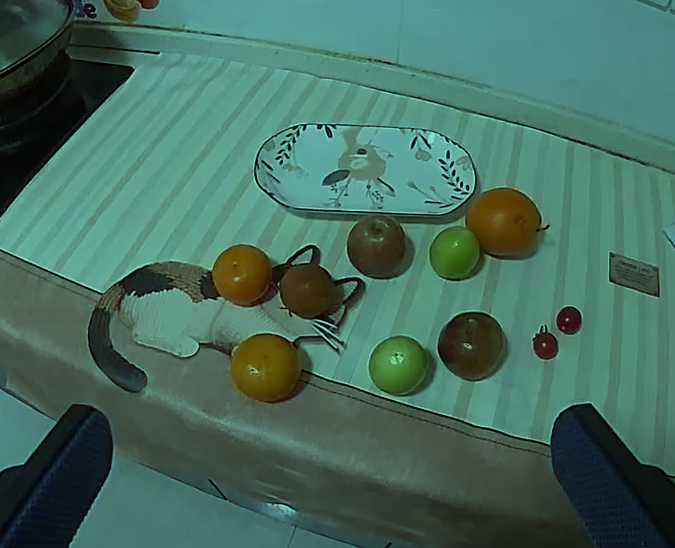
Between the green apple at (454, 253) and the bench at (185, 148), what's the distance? 39.9 cm
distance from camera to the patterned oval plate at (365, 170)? 68.4 cm
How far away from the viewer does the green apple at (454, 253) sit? 56.5 cm
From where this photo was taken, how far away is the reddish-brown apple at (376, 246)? 56.0 cm
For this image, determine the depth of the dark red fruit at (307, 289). 53.3 cm
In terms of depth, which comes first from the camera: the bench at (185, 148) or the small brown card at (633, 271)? the small brown card
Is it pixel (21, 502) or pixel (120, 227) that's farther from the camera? pixel (120, 227)
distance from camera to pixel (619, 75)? 64.9 cm
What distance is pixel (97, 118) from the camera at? 75.6 cm
